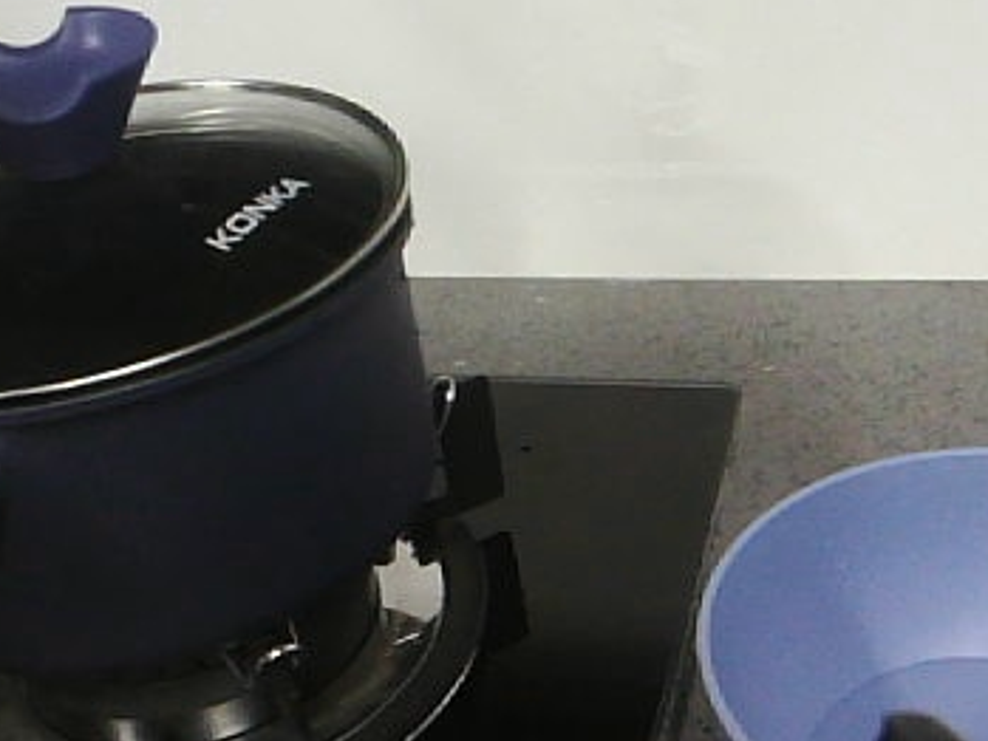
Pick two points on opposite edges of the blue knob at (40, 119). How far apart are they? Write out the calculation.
True size ≈ 3.6 cm
Opposite edges: (25, 46), (53, 178)
Size in the image = √((53 − 25)² + (178 − 46)²) = 135 px
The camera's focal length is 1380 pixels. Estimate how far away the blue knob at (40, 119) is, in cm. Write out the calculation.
Depth = focal length × true size ÷ size in the image = 1380 × 3.6 ÷ 135 = 36.8 cm
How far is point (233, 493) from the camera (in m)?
0.331
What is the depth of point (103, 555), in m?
0.328
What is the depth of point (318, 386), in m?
0.335
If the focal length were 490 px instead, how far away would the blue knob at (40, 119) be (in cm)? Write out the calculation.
Depth = focal length × true size ÷ size in the image = 490 × 3.6 ÷ 135 = 13.1 cm
